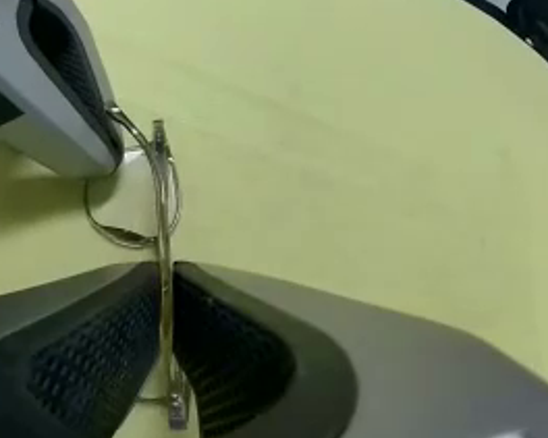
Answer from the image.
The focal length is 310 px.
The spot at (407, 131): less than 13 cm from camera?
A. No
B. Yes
A. No
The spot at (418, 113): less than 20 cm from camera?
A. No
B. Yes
A. No
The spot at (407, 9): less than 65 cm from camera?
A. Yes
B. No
A. Yes
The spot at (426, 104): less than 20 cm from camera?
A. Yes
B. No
B. No
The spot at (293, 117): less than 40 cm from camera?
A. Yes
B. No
A. Yes
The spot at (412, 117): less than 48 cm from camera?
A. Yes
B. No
A. Yes
